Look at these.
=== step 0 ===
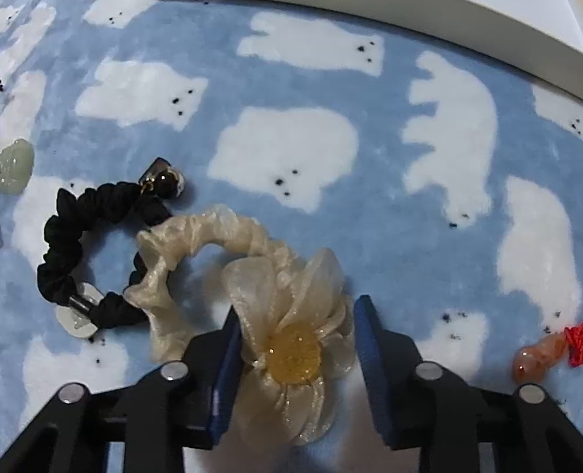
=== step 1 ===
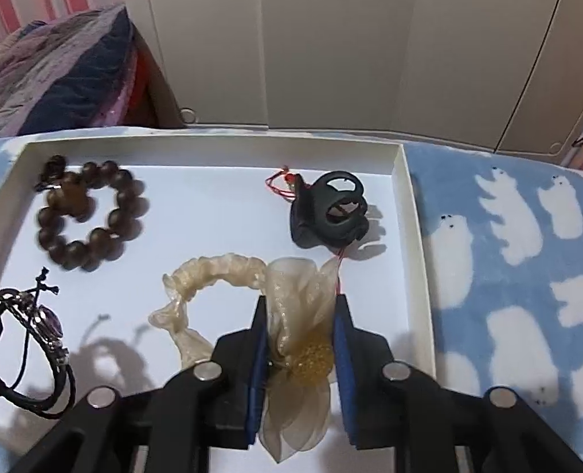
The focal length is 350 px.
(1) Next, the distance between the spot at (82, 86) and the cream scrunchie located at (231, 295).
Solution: about 0.803 m
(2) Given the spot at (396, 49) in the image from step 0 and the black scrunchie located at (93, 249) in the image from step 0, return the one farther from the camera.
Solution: the spot at (396, 49) in the image from step 0
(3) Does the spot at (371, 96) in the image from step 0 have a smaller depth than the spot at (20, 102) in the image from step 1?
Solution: yep
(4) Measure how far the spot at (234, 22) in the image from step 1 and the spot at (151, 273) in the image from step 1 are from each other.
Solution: about 0.847 m
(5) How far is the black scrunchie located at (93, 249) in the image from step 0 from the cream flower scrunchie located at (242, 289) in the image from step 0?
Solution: about 0.085 m
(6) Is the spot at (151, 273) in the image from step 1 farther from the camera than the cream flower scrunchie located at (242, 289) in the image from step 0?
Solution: yep
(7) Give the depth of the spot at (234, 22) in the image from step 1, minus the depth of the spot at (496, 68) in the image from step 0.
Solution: 0.656 m
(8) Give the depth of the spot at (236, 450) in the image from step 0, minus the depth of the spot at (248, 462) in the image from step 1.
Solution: -0.051 m
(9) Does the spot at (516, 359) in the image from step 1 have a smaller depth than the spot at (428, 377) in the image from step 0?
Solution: nope
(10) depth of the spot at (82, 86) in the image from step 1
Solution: about 0.712 m
